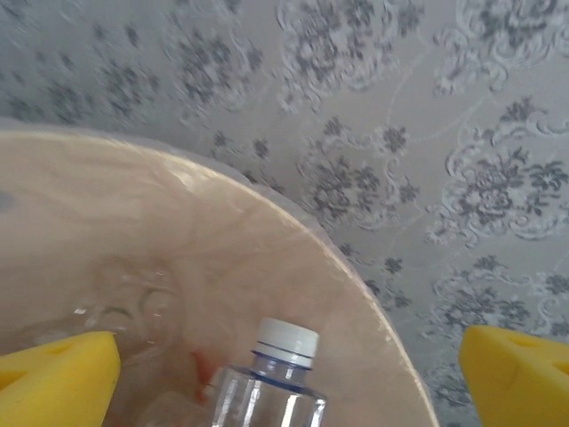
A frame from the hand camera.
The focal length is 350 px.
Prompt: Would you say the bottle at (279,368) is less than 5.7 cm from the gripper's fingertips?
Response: no

